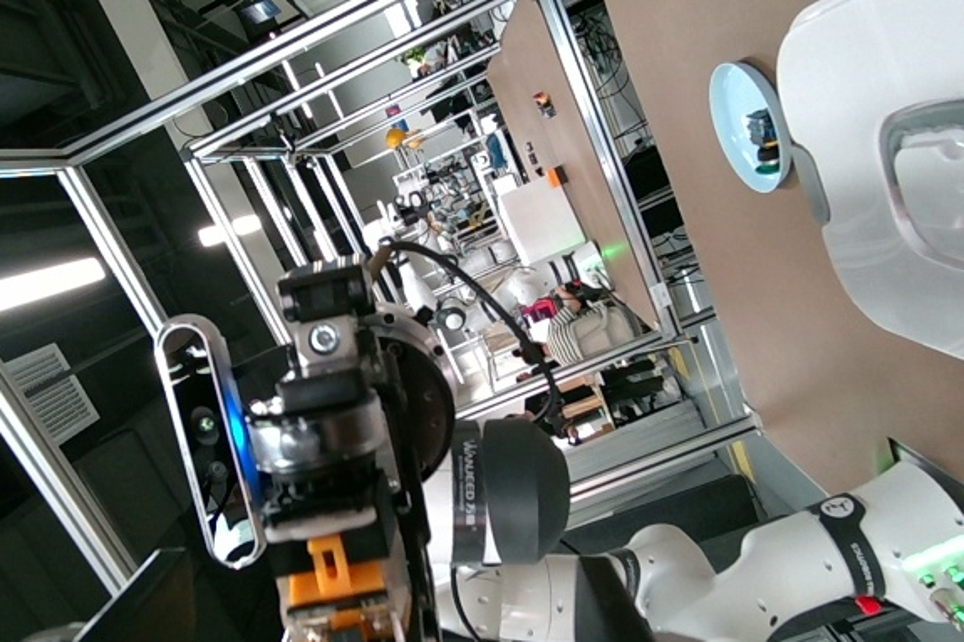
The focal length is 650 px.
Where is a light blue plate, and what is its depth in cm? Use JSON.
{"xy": [741, 91], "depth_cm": 81.8}
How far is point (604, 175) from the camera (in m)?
1.940
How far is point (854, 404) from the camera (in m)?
0.932
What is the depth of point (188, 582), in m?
0.148
